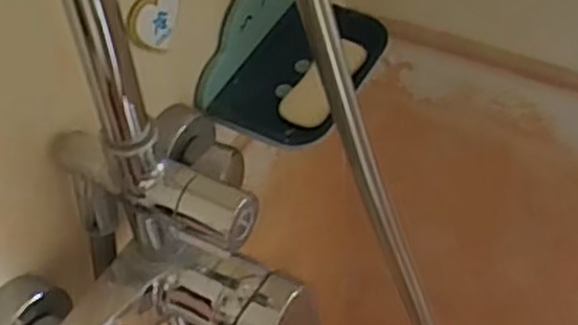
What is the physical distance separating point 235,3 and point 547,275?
479 millimetres

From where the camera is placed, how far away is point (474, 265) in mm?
854

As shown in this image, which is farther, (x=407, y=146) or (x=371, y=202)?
(x=407, y=146)

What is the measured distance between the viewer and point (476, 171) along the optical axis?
0.764m

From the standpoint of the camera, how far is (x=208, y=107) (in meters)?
0.514

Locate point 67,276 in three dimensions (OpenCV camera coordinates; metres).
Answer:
(-0.131, 0.068, 0.448)

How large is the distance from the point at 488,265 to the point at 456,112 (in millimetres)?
216

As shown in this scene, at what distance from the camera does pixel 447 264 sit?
887mm

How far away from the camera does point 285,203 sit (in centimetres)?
74.6

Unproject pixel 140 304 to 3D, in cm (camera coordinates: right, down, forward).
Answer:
(-8.2, 7.9, 41.9)

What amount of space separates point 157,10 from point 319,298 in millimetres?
685

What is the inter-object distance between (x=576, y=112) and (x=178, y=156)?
0.364 meters

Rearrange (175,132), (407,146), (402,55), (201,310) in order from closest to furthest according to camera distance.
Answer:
1. (201,310)
2. (175,132)
3. (402,55)
4. (407,146)

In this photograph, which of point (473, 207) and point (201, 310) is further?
point (473, 207)

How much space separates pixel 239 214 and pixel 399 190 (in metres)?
0.501

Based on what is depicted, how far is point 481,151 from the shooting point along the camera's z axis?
74.3 centimetres

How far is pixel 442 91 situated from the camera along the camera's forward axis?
2.290 feet

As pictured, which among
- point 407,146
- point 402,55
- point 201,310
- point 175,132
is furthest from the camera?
point 407,146

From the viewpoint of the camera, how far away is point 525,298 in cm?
83.8

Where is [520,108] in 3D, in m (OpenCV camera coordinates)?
(0.204, -0.048, 0.677)

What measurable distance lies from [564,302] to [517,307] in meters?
0.057

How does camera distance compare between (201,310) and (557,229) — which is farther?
(557,229)

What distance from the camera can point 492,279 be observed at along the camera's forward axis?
849mm
